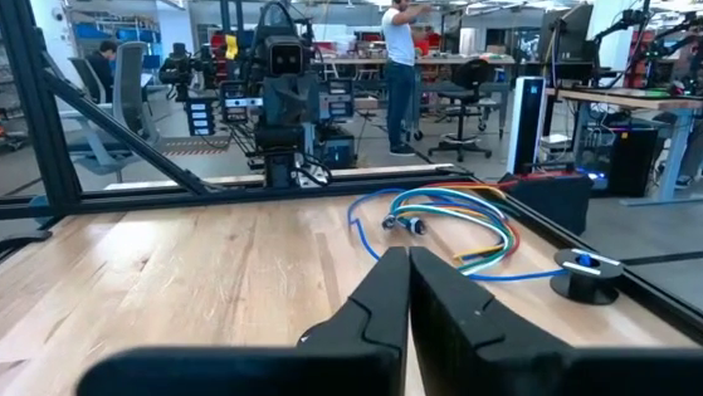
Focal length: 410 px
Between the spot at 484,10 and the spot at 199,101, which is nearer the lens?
spot at 199,101
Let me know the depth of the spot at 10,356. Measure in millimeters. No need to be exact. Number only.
386
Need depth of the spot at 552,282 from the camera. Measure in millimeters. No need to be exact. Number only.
453
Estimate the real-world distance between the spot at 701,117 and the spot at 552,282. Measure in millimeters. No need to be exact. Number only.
3163
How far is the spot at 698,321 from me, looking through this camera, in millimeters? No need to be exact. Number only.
350
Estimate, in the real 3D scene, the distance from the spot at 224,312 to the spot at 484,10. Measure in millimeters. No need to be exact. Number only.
5087
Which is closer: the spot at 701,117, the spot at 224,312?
spot at 224,312
